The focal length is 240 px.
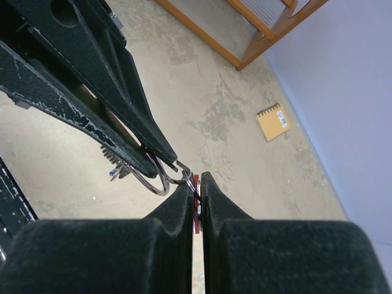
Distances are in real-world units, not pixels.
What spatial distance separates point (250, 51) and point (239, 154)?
28.2cm

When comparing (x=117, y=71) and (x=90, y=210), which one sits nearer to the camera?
(x=117, y=71)

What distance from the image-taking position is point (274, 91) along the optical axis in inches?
28.92

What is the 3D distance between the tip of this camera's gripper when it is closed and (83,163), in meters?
0.407

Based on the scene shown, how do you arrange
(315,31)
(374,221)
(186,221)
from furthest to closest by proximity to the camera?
1. (374,221)
2. (315,31)
3. (186,221)

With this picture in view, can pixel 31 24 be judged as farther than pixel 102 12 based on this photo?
No

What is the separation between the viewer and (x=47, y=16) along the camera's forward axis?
0.085 meters

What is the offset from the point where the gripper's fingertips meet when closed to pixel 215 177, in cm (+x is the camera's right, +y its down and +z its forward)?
(4.1, 5.3, 45.2)

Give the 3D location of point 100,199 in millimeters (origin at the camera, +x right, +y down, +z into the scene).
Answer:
(-201, 100, 485)

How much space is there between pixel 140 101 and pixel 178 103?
1.509 feet

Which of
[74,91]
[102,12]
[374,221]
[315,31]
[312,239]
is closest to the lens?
[312,239]

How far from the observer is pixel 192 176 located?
0.130 m

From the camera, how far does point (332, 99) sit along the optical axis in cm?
67.2

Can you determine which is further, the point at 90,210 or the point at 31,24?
the point at 90,210

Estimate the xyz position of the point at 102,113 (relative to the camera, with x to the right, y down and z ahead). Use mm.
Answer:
(-45, -17, 110)

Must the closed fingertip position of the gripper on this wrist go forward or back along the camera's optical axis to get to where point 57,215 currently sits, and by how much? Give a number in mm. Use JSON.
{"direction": "forward", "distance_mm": 299}

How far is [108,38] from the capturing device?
0.126 meters

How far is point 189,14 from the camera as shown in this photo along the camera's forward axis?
64.6 centimetres

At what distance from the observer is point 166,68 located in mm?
594

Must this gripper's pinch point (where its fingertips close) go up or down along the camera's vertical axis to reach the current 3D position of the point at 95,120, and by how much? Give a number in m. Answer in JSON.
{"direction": "up", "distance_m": 0.029}

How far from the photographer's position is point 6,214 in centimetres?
41.3

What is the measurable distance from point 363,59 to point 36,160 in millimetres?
748

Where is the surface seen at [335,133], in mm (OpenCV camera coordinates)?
(405, -49, 711)

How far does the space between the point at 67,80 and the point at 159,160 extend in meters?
0.057

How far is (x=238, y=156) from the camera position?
0.641 metres

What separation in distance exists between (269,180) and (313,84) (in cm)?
30.9

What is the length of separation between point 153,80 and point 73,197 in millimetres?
312
